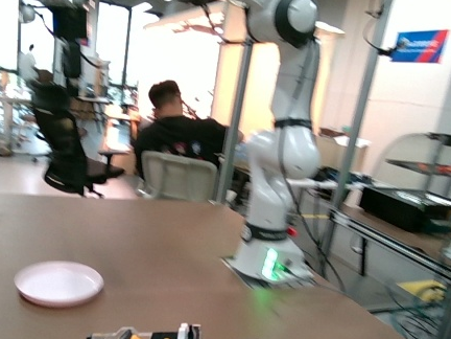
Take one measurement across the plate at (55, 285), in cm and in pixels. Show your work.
Actual span ~ 18.5 cm
Opposite edges: (16, 284), (102, 284)
Span in the image = 102 - 16 = 86 px
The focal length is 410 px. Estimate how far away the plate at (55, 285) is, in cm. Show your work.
Distance = focal length * actual span / span in the image = 410 * 18.5 / 86 = 88.2 cm
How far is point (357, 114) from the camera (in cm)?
203.7
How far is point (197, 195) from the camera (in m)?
2.317
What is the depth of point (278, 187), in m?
1.082
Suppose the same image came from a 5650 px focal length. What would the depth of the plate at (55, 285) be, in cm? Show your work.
Distance = focal length * actual span / span in the image = 5650 * 18.5 / 86 = 1215.4 cm
